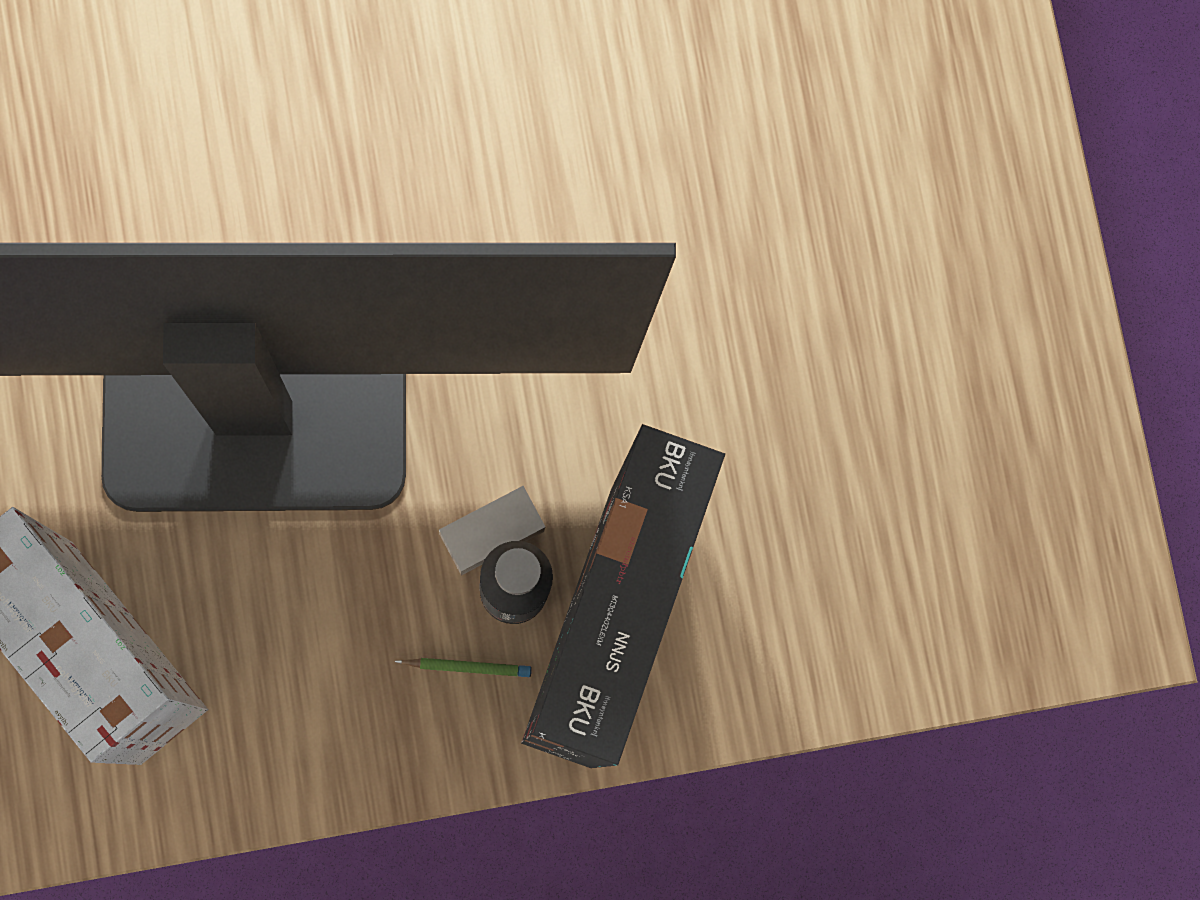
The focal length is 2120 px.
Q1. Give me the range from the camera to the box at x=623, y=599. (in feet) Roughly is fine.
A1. 4 ft

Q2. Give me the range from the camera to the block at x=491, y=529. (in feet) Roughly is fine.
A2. 5 ft

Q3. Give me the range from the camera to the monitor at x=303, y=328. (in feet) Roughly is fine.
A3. 4 ft

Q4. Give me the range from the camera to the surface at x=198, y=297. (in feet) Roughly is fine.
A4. 4 ft

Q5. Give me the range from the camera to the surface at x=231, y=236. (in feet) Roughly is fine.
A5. 5 ft

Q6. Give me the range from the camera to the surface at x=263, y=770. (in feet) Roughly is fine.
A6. 5 ft

